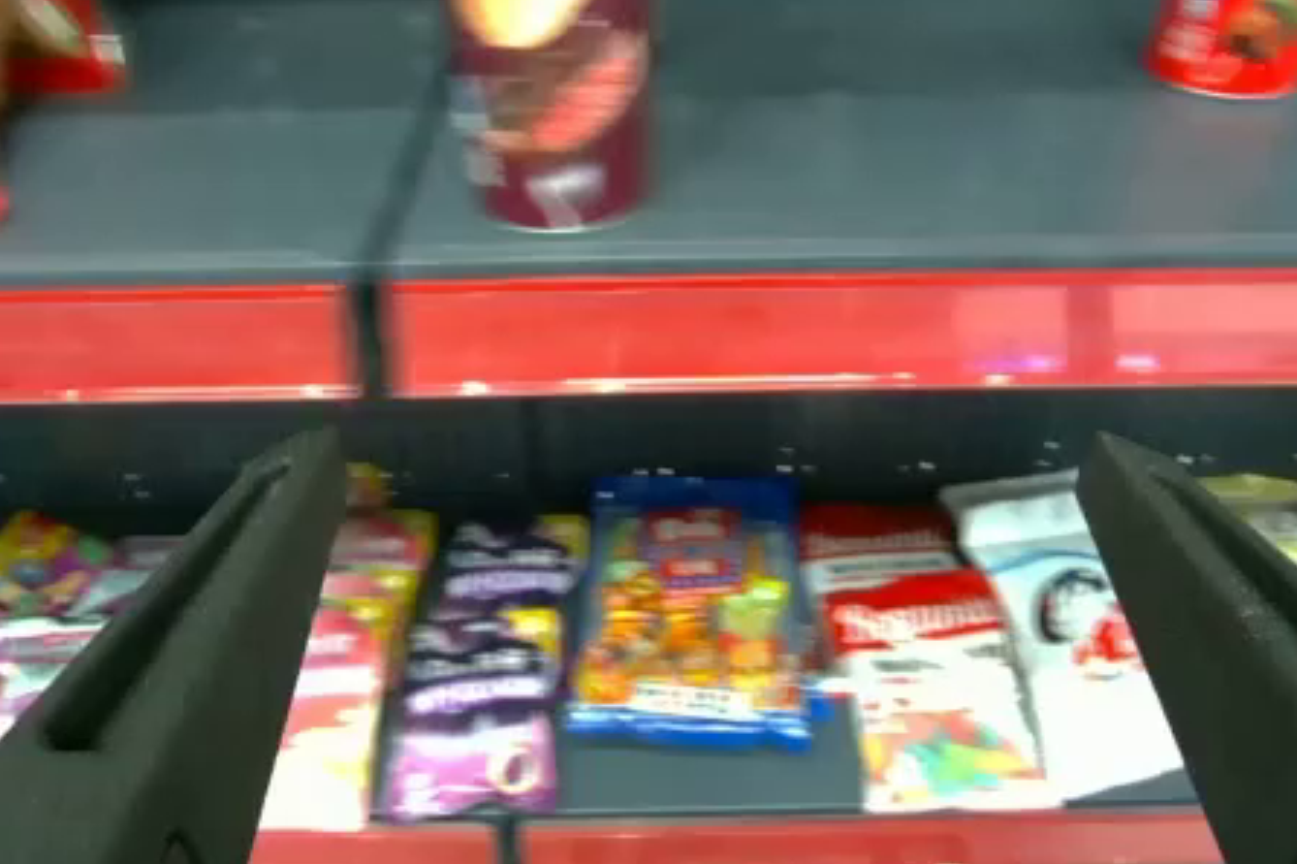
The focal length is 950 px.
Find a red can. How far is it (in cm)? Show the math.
Pixel: (548, 18)
Endpoints: (455, 97), (644, 97)
Size in the image = 644 - 455 = 189 px
Physical size ≈ 6.3 cm
Distance from the camera = focal length * physical size / size in the image = 950 * 6.3 / 189 = 31.7 cm
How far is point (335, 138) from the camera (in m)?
0.402
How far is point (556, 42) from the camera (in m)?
0.294
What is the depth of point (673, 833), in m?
0.620
